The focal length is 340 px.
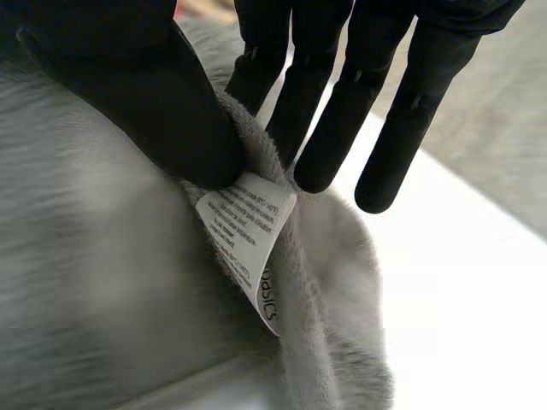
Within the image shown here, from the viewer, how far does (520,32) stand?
0.525 metres

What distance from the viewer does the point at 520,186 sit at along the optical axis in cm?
54.8

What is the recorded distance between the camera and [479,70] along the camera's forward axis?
1.858ft

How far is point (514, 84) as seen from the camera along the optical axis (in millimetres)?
537

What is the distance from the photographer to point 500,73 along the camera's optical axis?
54.7cm

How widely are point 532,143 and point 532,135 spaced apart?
0.044ft

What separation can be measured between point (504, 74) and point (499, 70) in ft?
0.036

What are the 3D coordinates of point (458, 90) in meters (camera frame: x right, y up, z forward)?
(0.332, 0.198, 0.590)

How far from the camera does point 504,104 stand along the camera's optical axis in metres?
0.549

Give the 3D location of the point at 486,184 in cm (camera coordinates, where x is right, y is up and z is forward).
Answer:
(37.5, 3.1, 57.9)

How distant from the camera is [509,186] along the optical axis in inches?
21.96

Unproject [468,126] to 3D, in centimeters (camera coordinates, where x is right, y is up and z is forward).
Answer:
(34.8, 13.2, 58.7)

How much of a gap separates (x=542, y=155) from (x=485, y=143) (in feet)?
0.262

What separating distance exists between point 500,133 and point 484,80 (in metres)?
0.094

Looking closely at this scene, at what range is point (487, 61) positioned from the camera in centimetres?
55.7

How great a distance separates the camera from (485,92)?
565 millimetres
